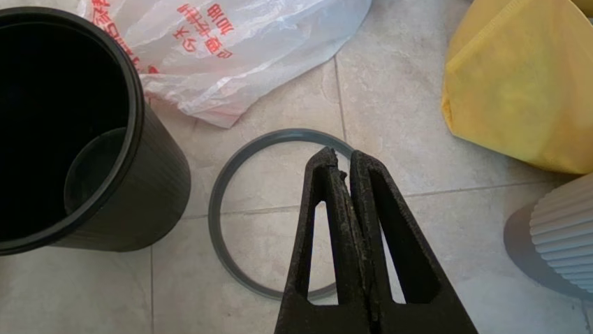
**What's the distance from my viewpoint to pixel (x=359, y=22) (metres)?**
Roughly 0.738 metres from the viewpoint.

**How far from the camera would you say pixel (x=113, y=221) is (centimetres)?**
It's about 47.2 centimetres away.

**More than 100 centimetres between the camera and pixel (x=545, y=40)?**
No.

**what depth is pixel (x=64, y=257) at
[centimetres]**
67.0 centimetres from the camera.

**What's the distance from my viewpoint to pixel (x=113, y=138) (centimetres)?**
About 70.5 centimetres.

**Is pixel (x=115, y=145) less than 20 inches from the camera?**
No.

